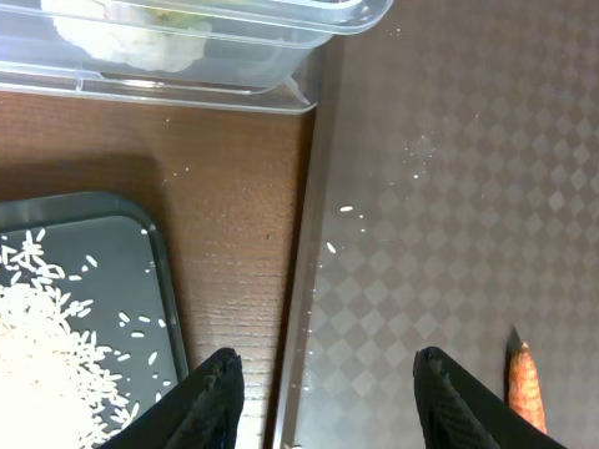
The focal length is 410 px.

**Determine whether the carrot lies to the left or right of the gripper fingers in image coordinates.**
right

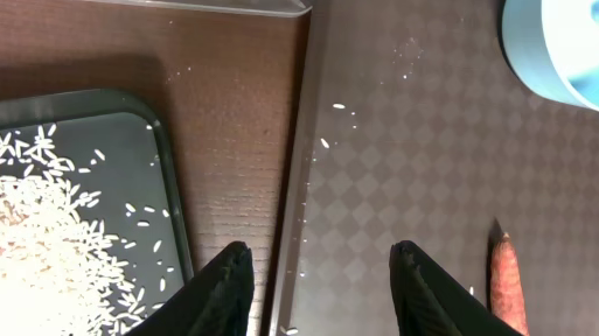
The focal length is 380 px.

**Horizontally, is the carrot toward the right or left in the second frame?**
right

